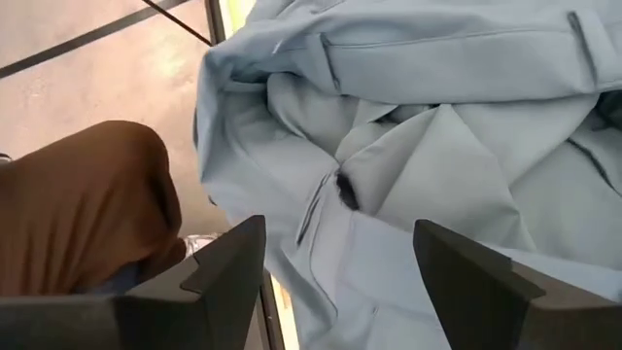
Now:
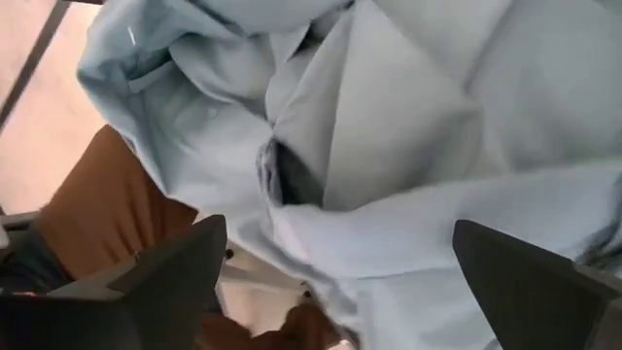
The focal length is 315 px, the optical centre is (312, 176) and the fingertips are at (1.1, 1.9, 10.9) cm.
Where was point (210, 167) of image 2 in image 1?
[255, 175]
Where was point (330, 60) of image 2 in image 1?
[408, 135]
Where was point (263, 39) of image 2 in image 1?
[350, 101]
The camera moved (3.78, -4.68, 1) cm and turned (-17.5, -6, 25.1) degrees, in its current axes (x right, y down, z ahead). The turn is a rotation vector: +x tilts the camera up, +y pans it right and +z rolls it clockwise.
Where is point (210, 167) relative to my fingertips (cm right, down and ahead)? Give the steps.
Match in image 1: (255, 175)
Lens distortion: small
With the camera's turn undone = (255, 175) rotated by (17.5, 6, -25.1) degrees = (270, 98)
Shift in y = 98 − 167 = -69 px
Pixels from centre = 98 − 176 = -78 px
Depth = (focal length × move down − pixels from centre × move ahead) / shift = (315 × (-4.68) − (-78) × 1) / (-69) = (-1474.2 − (-78)) / (-69) = -1396.2 / (-69) = 20.2 cm
Right of the camera = (x − centre x) × depth / focal length = (210 − 312) × 20.2 / 315 = -6.5 cm
Down from the camera = (y − centre y) × depth / focal length = (167 − 176) × 20.2 / 315 = -0.6 cm
Offset = (right, down, depth) − fingertips = (-6.5, -0.6, 20.2) − (1.1, 1.9, 10.9) = (-7.6, -2.5, 9.3) cm
Between the fingers? no
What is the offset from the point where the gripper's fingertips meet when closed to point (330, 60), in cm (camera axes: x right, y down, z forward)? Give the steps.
Match in image 1: (408, 135)
Lens distortion: small
With the camera's turn undone = (408, 135) rotated by (17.5, 6, -25.1) degrees = (404, -24)
Shift in y = -24 − 60 = -84 px
Pixels from centre = -24 − 176 = -200 px
Depth = (focal length × move down − pixels from centre × move ahead) / shift = (315 × (-4.68) − (-200) × 1) / (-84) = (-1474.2 − (-200)) / (-84) = -1274.2 / (-84) = 15.2 cm
Right of the camera = (x − centre x) × depth / focal length = (330 − 312) × 15.2 / 315 = 0.9 cm
Down from the camera = (y − centre y) × depth / focal length = (60 − 176) × 15.2 / 315 = -5.6 cm
Offset = (right, down, depth) − fingertips = (0.9, -5.6, 15.2) − (1.1, 1.9, 10.9) = (-0.2, -7.5, 4.3) cm
Between the fingers? no
